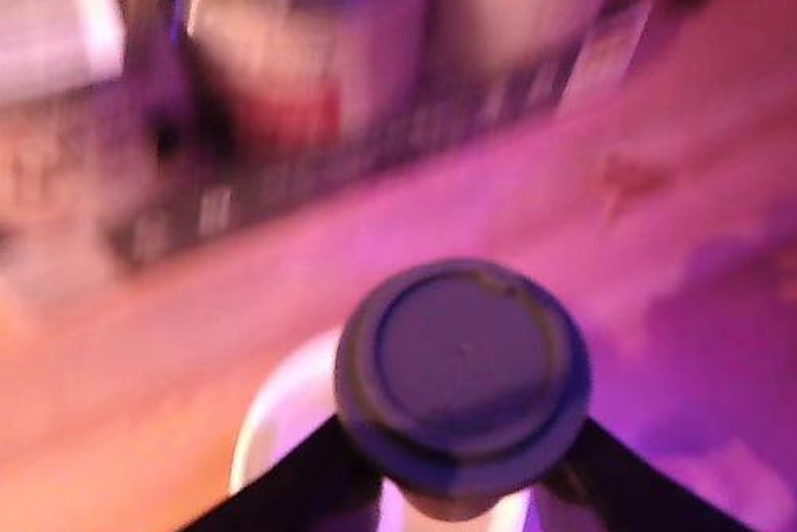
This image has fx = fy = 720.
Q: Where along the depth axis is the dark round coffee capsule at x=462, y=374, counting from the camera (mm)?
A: 90 mm.
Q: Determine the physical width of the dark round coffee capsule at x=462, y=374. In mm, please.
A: 32 mm.
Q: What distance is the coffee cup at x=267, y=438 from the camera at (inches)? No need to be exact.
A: 8 in.
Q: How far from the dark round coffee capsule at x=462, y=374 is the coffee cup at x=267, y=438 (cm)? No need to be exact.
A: 13 cm.
